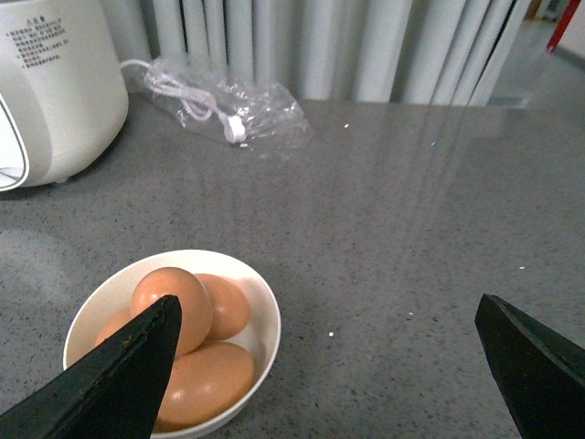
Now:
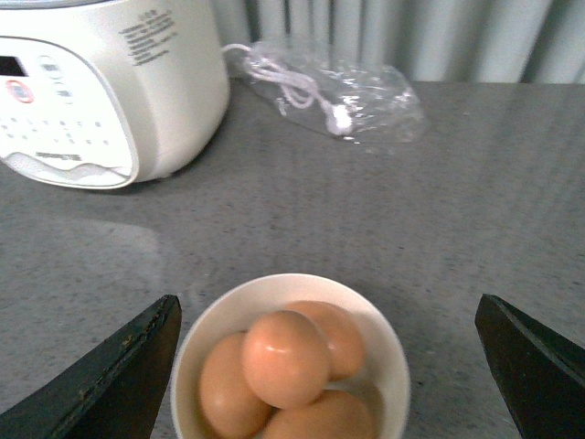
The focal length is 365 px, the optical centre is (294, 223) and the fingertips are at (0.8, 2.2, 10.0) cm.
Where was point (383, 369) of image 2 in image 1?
[265, 325]
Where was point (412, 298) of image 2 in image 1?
[296, 272]
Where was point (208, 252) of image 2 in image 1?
[107, 247]
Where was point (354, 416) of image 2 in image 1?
[234, 358]
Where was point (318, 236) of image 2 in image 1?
[214, 227]
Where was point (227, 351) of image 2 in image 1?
[118, 320]
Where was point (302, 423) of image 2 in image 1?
[187, 367]
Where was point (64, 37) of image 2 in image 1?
out of view
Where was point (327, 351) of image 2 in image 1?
[214, 310]
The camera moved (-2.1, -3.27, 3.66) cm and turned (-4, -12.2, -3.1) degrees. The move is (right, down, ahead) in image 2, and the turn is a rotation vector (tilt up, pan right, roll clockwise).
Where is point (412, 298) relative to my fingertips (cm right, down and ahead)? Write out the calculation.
In image 1: (296, 272)
Lens distortion: small
With the camera's turn undone = (296, 272) rotated by (4, 12.2, 3.1) degrees = (373, 249)
Disparity in y = 249 - 298 = -49 px
Pixels from centre = 249 - 223 = 26 px
Depth = (focal length * move down - pixels from centre * move ahead) / disparity = (365 * (-3.27) - 26 * 3.66) / (-49) = (-1193.55 - 95.16) / (-49) = -1288.71 / (-49) = 26.3 cm
Right of the camera = (x - centre x) * depth / focal length = (412 - 294) * 26.3 / 365 = 8.5 cm
Down from the camera = (y - centre y) * depth / focal length = (298 - 223) * 26.3 / 365 = 5.4 cm
Offset = (right, down, depth) - fingertips = (8.5, 5.4, 26.3) - (0.8, 2.2, 10.0) = (7.7, 3.2, 16.3) cm
If I closed now, would that point be between the fingertips? no
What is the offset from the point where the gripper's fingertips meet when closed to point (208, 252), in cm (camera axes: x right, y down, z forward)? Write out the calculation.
In image 1: (107, 247)
Lens distortion: small
With the camera's turn undone = (107, 247) rotated by (4, 12.2, 3.1) degrees = (197, 213)
Disparity in y = 213 - 252 = -39 px
Pixels from centre = 213 - 223 = -10 px
Depth = (focal length * move down - pixels from centre * move ahead) / disparity = (365 * (-3.27) - (-10) * 3.66) / (-39) = (-1193.55 - (-36.6)) / (-39) = -1156.95 / (-39) = 29.7 cm
Right of the camera = (x - centre x) * depth / focal length = (208 - 294) * 29.7 / 365 = -7.0 cm
Down from the camera = (y - centre y) * depth / focal length = (252 - 223) * 29.7 / 365 = 2.4 cm
Offset = (right, down, depth) - fingertips = (-7.0, 2.4, 29.7) - (0.8, 2.2, 10.0) = (-7.8, 0.2, 19.7) cm
If I closed now, would that point be between the fingertips? no
